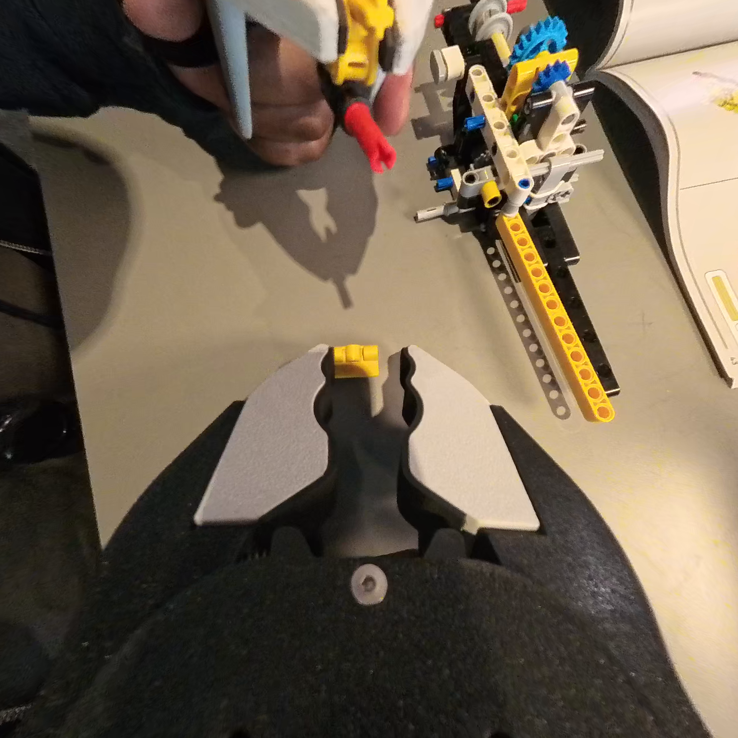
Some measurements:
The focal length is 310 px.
Input: The red pin located at (369, 143) vs the small yellow brick located at (355, 361), which is nearer the lens? Tell me briefly.
Output: Should be the red pin.
Input: how far is it the small yellow brick located at (355, 361) to the partly built model located at (519, 160)
Tell me briefly.
Output: Just about 11 cm.
Input: Compared with the surface at (667, 492), is the surface at (607, 222) farther from the camera?
Output: yep
Input: Checking: how far is the surface at (486, 550) from the red pin located at (369, 143)? Tell me briefly.
Output: The distance is about 8 cm.
